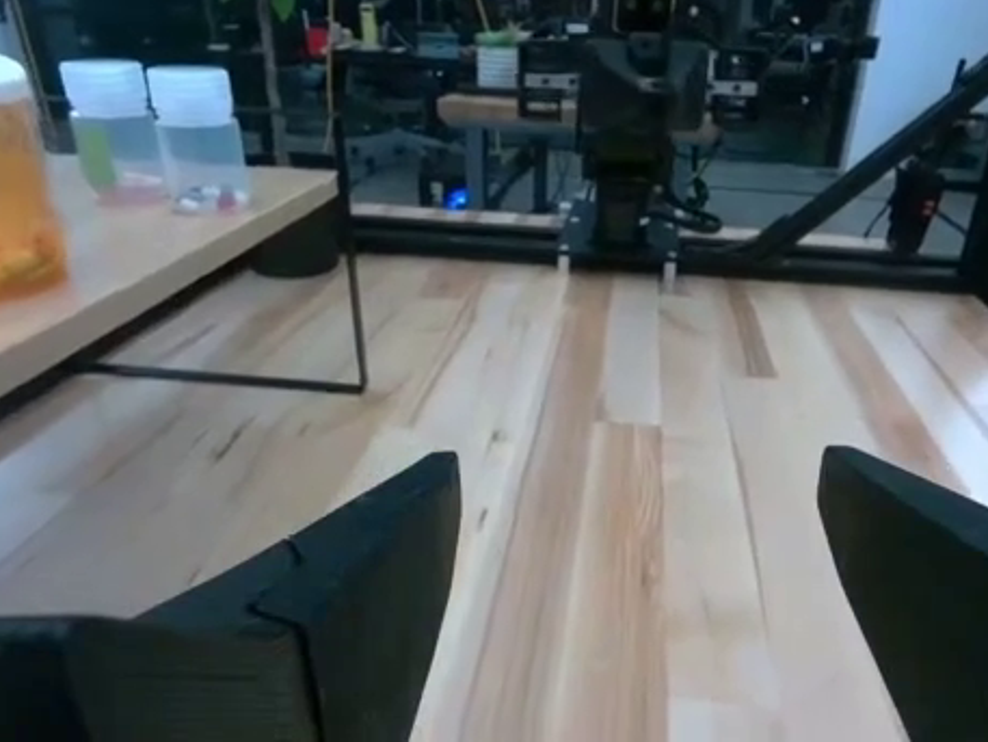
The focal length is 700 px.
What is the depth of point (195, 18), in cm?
334.7
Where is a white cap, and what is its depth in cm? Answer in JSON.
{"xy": [191, 89], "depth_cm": 30.8}
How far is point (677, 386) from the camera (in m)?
0.499
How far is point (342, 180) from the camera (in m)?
0.409
